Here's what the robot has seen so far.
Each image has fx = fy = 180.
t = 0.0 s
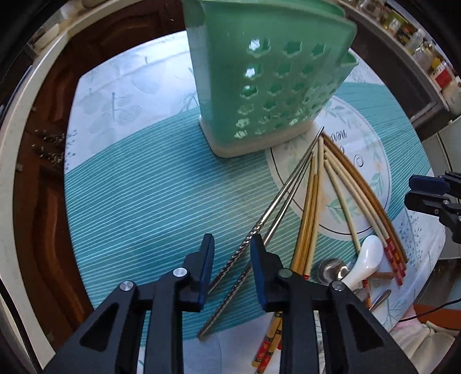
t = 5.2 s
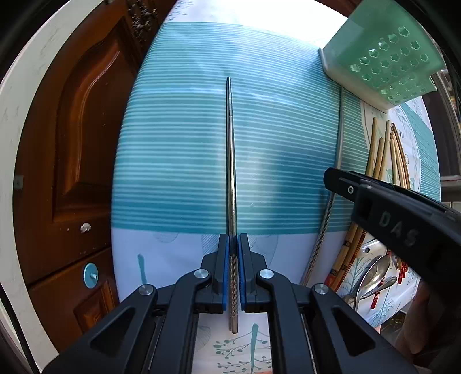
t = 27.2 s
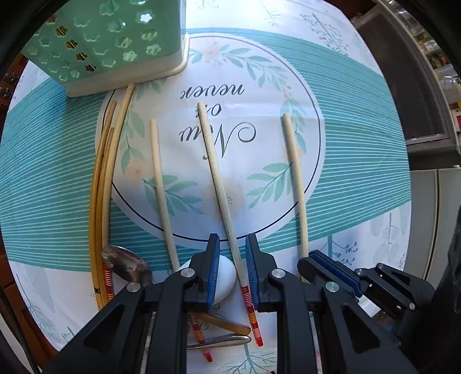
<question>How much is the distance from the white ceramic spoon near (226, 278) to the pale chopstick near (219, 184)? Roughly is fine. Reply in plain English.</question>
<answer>The distance of the white ceramic spoon near (226, 278) from the pale chopstick near (219, 184) is about 0.07 m.</answer>
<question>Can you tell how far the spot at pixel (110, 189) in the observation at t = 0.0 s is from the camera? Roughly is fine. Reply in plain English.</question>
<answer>The z-distance from the camera to the spot at pixel (110, 189) in the observation at t = 0.0 s is 0.16 m.</answer>
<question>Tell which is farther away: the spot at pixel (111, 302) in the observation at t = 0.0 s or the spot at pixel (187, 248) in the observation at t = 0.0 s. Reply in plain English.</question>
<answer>Ranking the spot at pixel (111, 302) in the observation at t = 0.0 s and the spot at pixel (187, 248) in the observation at t = 0.0 s by depth, the farther comes out as the spot at pixel (187, 248) in the observation at t = 0.0 s.</answer>
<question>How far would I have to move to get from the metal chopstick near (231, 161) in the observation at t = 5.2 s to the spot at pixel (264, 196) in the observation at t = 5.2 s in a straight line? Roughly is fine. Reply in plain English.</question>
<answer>A string stretched from the metal chopstick near (231, 161) in the observation at t = 5.2 s to the spot at pixel (264, 196) in the observation at t = 5.2 s would measure 0.03 m.</answer>
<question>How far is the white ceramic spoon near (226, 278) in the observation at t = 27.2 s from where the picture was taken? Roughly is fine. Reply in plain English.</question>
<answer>In camera coordinates, the white ceramic spoon near (226, 278) in the observation at t = 27.2 s has a depth of 0.13 m.</answer>
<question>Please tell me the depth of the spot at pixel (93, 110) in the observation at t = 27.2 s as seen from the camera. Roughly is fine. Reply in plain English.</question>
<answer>From where the picture was taken, the spot at pixel (93, 110) in the observation at t = 27.2 s is about 0.12 m away.</answer>
